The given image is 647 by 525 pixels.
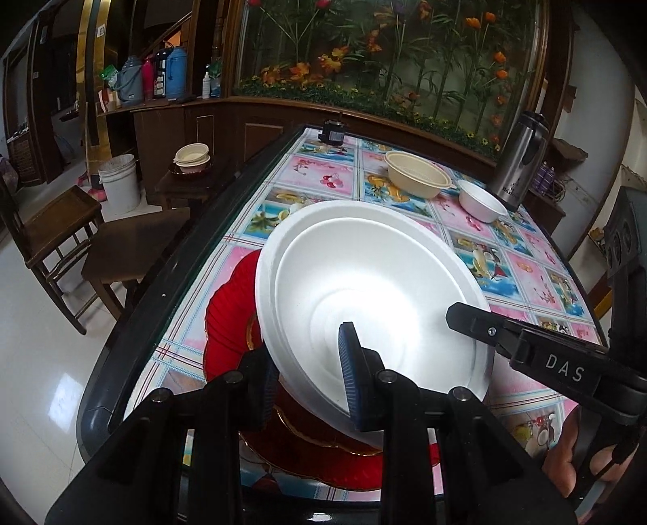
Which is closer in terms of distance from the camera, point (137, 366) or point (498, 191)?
point (137, 366)

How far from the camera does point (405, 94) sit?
1080mm

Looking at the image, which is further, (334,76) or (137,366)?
(334,76)

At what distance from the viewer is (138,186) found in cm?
144.0

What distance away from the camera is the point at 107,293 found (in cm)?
57.3

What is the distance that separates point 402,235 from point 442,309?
0.061 metres

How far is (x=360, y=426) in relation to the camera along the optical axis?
2.54 inches

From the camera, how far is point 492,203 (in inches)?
17.41

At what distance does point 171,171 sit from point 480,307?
1084mm

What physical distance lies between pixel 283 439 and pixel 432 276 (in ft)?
0.477

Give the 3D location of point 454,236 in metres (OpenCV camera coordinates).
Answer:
(0.234, -0.047, 0.356)

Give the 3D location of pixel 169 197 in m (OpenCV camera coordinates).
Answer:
(-0.569, -0.271, 0.863)

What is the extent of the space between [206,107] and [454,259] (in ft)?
4.836

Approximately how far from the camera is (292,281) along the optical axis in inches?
5.41

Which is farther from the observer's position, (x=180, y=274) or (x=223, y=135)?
(x=223, y=135)

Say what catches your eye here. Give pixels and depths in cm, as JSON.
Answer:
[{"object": "white bucket", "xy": [119, 182], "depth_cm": 125.6}, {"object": "dark wood cabinet", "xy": [259, 121], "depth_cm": 122.4}, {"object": "long table", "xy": [332, 178], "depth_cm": 42.4}]

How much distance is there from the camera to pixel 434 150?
1189 mm

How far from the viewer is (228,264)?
0.796ft
